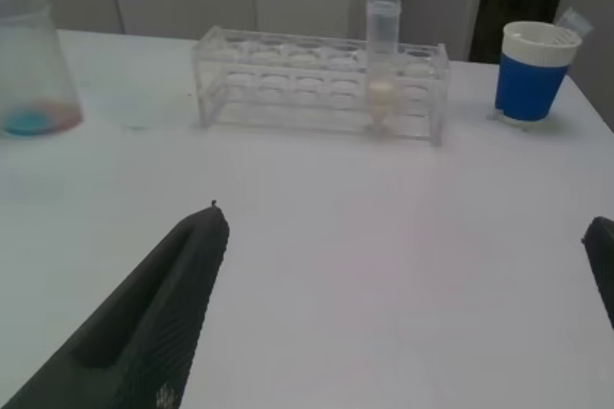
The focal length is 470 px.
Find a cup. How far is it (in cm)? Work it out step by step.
Pixel: (539, 42)
Edge pixels: (532, 121), (544, 24)
Size in the image = √((544 - 532)² + (121 - 24)²) = 98 px
Actual size ≈ 9.9 cm
Depth = focal length × actual size / size in the image = 470 × 9.9 / 98 = 47.5 cm
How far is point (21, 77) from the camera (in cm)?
40.0
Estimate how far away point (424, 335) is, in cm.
28.8
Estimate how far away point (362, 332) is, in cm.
28.7
